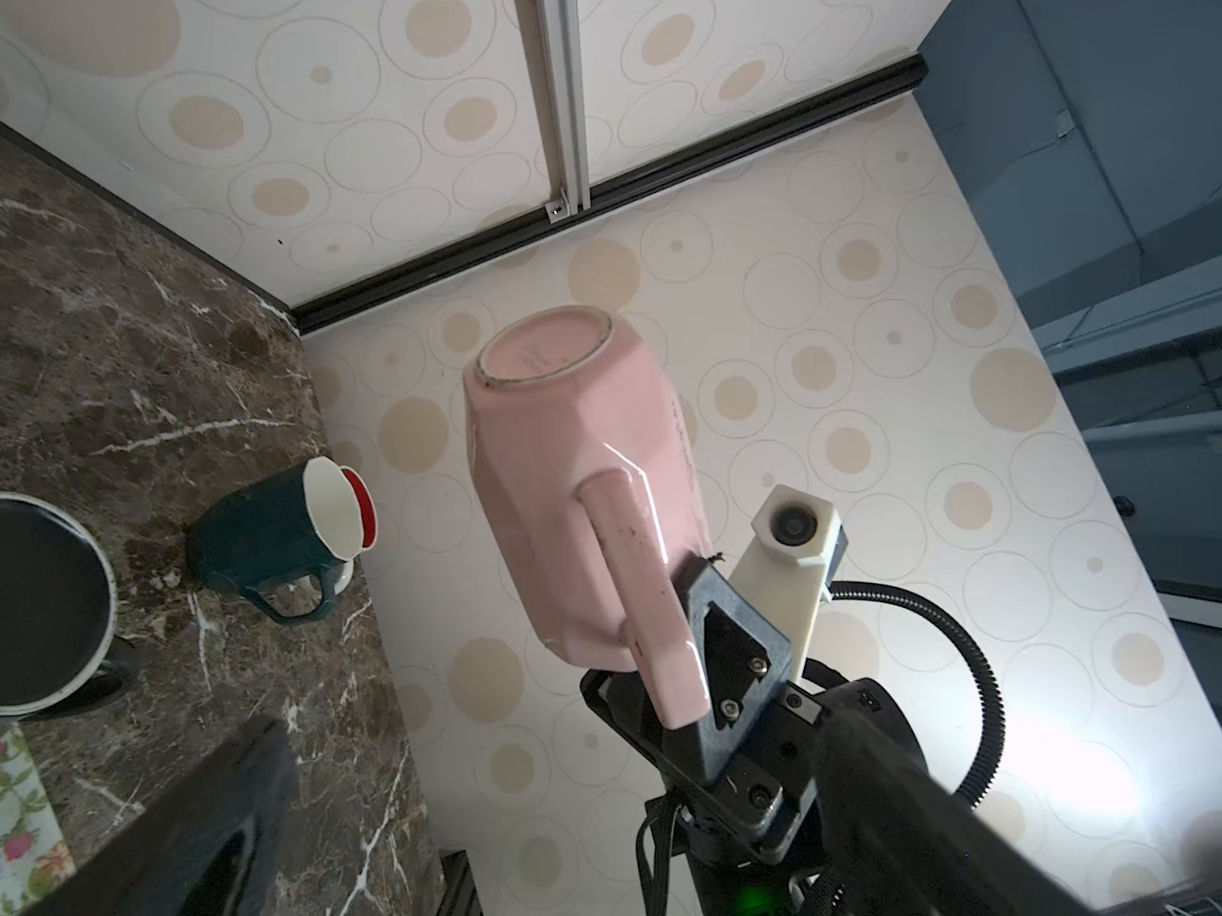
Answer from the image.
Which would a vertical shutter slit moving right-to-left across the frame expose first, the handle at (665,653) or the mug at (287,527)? The handle
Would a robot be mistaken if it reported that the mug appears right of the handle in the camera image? Yes
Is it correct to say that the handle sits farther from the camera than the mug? No
